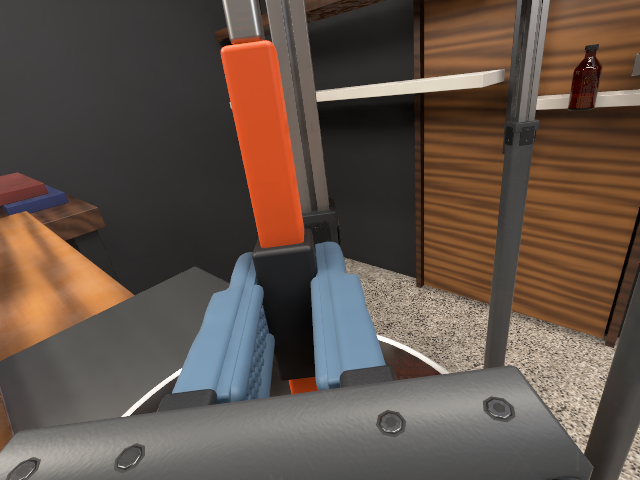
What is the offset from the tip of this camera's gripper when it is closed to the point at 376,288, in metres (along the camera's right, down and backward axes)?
(0.342, 0.268, -1.858)

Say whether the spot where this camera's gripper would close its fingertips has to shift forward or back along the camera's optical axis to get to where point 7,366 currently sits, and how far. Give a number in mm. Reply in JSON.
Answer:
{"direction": "forward", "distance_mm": 115}

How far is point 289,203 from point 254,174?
0.015 metres

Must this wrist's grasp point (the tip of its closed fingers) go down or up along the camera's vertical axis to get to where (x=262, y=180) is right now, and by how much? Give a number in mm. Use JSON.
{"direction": "up", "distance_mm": 35}

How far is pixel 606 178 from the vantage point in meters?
1.218

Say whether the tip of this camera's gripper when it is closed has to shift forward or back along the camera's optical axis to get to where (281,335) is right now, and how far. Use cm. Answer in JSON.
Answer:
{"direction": "back", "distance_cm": 1.8}

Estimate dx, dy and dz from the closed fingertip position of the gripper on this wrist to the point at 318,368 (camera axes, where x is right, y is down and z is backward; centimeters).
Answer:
(1.1, 1.6, 6.9)

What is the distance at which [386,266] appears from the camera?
2174 mm

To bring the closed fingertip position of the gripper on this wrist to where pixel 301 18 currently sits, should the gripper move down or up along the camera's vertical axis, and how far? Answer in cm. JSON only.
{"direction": "up", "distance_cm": 23.5}

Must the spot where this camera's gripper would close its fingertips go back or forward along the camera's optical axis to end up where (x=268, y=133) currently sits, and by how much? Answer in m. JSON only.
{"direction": "back", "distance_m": 0.043}

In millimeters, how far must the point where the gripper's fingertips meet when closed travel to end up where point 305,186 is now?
271

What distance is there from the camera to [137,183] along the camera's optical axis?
67.94 inches

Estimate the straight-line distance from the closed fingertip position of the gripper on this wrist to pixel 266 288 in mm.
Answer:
27

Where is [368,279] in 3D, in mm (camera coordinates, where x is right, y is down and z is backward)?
(298, 243, -2110)

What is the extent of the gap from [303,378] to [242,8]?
0.449 feet

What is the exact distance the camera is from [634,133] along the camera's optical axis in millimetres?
1125

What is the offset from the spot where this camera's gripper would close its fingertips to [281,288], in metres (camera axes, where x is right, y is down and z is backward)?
(-0.002, 0.002, 0.026)

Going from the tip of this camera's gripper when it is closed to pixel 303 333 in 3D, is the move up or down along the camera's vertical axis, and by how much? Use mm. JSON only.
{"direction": "down", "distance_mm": 21}

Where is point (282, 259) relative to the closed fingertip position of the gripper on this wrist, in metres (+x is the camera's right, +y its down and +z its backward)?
(-0.002, -0.009, 0.030)
